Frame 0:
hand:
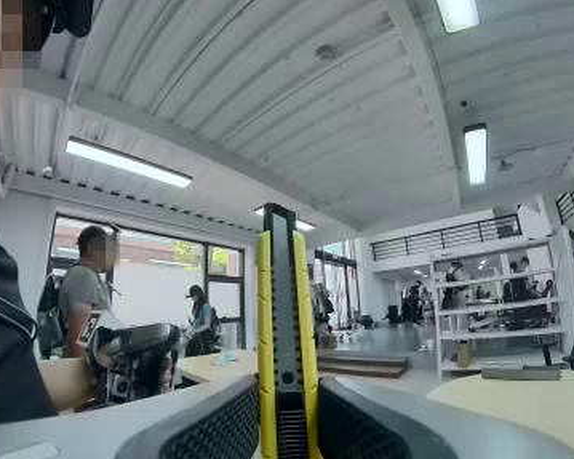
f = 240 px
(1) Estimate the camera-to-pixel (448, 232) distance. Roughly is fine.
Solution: 7.9 metres
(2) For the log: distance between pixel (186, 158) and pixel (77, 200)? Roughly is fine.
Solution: 1.8 metres
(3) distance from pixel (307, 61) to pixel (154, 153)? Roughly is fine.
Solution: 1.8 metres
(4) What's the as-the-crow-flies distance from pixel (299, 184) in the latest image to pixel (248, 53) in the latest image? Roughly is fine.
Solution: 2.0 metres
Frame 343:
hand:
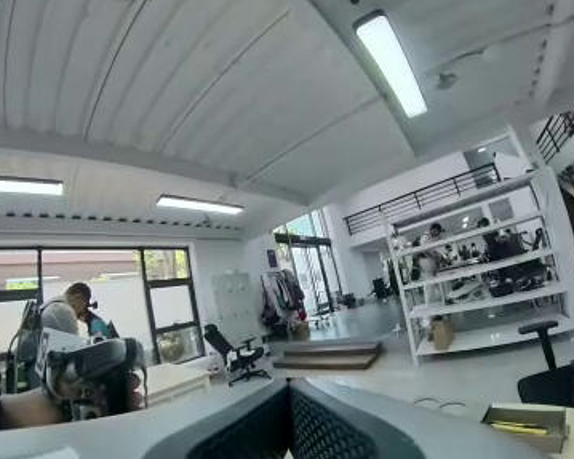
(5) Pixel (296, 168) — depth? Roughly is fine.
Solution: 3.3 metres
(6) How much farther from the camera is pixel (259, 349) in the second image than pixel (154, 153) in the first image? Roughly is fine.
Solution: 1.0 metres
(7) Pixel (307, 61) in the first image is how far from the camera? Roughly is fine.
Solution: 1.6 metres
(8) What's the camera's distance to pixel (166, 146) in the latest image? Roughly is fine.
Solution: 2.3 metres
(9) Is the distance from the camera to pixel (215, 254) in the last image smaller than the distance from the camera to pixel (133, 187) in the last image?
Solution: No
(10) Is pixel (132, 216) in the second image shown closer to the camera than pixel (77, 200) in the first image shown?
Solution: No
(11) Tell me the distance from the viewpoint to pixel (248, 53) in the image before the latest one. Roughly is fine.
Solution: 1.5 metres
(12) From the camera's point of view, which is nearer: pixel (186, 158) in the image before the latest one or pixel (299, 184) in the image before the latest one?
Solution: Pixel (186, 158) in the image before the latest one
